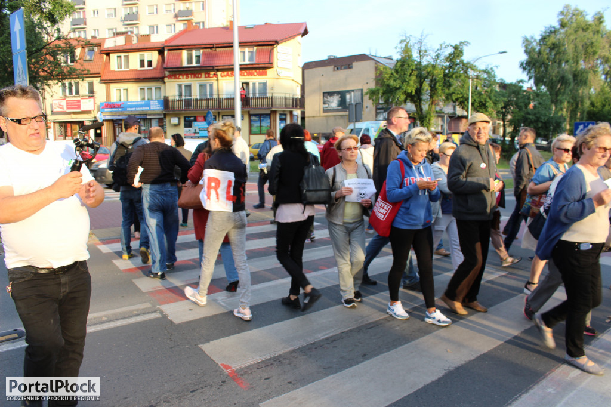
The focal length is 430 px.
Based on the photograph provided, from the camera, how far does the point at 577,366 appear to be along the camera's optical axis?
343 centimetres

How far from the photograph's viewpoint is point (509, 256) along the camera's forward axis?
6531 millimetres

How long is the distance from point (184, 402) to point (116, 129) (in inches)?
1878

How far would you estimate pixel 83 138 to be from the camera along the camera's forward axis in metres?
2.53

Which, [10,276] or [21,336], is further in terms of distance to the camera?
[21,336]

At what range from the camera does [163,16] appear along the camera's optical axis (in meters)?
61.2

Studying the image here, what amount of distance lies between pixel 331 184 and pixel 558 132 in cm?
4331

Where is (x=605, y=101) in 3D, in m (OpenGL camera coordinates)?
(30.27, 10.31, -43.00)

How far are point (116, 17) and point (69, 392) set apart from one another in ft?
237

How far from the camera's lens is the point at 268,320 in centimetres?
436

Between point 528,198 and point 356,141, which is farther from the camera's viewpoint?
point 528,198

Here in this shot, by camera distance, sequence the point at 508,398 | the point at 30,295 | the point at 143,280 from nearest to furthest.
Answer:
the point at 30,295 → the point at 508,398 → the point at 143,280

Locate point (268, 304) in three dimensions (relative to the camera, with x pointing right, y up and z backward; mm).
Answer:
(-415, -1136, -4824)

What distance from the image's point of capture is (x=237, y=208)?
14.4 ft

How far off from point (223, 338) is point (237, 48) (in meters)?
9.13

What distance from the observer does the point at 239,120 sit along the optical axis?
10.9 meters

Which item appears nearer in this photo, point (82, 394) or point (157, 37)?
point (82, 394)

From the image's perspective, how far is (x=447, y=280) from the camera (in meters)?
5.69

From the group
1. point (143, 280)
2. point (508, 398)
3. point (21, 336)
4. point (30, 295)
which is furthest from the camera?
point (143, 280)

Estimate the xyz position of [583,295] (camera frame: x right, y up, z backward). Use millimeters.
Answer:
(2175, -722, -3342)

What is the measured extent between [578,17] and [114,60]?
45843 mm

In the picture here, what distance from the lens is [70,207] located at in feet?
8.11

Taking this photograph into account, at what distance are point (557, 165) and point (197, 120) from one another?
4150cm
